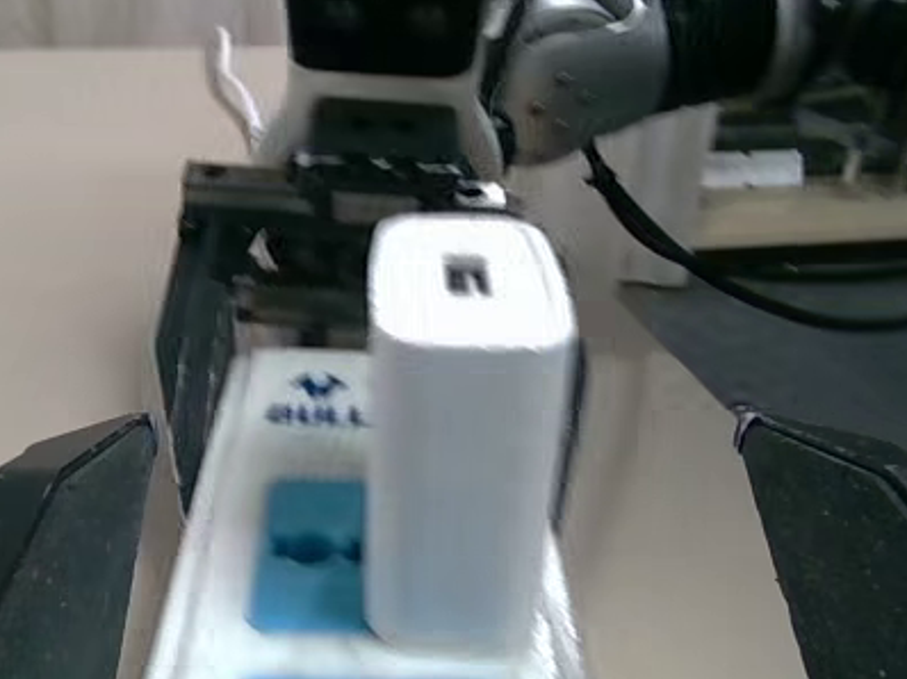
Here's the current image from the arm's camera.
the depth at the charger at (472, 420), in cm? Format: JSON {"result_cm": 10.6}
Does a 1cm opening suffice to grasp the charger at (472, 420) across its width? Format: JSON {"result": false}
